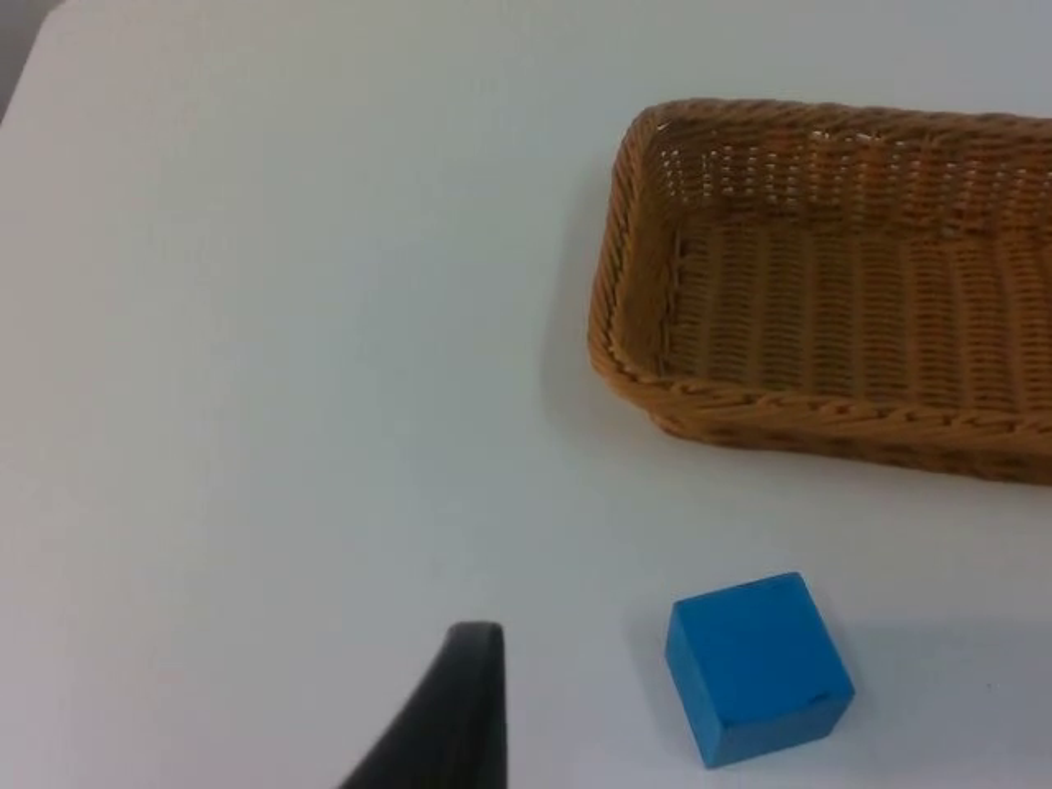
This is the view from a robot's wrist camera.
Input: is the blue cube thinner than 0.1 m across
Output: yes
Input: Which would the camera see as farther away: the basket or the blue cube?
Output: the basket
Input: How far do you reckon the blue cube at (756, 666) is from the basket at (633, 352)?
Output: roughly 0.147 m
